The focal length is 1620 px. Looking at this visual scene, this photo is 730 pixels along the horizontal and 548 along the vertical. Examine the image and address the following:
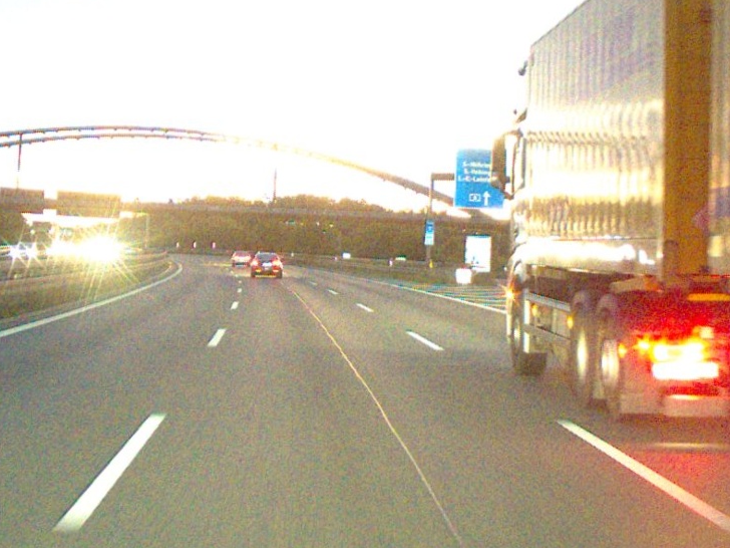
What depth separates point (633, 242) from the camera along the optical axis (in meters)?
14.1

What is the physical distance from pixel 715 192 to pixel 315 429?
431cm

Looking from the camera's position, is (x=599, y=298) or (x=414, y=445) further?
(x=599, y=298)

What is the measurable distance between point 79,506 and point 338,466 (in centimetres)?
251

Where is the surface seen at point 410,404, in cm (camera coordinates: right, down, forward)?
(46, 126, 1639)

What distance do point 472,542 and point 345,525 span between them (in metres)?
0.87

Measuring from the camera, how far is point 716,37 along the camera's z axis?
11706 mm

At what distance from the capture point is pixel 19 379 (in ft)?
61.9

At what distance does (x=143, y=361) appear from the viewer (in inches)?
883

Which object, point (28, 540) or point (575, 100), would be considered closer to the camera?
point (28, 540)

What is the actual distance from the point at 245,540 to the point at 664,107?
5954 mm

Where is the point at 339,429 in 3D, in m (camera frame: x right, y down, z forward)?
(-0.23, 1.30, 14.25)

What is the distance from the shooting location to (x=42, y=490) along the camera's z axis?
10354mm

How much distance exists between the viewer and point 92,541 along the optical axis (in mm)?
8632

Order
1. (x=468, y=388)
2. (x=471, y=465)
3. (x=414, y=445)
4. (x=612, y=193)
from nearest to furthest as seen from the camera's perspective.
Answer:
(x=471, y=465)
(x=414, y=445)
(x=612, y=193)
(x=468, y=388)

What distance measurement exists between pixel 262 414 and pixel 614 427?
130 inches

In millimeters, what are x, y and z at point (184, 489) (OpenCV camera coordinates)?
(-1174, 1328, 10521)

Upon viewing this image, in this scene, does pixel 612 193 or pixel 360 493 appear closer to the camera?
pixel 360 493

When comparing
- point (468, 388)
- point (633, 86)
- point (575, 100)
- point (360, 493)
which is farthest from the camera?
point (468, 388)

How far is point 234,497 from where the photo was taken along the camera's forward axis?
10.2 meters

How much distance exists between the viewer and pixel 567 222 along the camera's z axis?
57.4 ft

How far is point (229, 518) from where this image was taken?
9.41 meters

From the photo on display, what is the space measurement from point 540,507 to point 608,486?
106 centimetres
